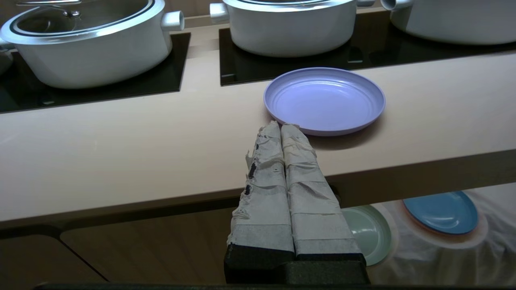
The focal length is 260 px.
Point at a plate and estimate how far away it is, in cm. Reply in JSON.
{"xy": [324, 98], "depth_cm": 46.3}
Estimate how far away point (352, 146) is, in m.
0.381
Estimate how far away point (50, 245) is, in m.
0.372
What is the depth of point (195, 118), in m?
0.464
